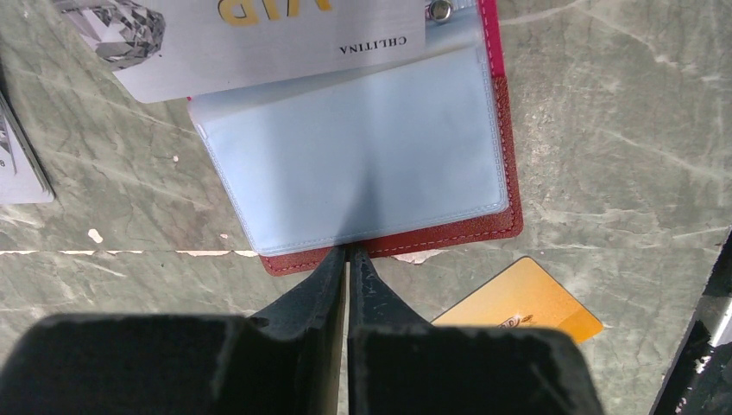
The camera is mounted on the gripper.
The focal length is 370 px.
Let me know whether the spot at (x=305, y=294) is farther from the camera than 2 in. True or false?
true

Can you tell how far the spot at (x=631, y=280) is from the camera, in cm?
roughly 14.8 cm

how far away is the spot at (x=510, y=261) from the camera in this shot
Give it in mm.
roughly 149 mm

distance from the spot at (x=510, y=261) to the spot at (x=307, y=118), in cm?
roughly 9.6 cm

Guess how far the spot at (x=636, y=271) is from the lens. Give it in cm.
roughly 14.6 cm

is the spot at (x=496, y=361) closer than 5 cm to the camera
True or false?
true

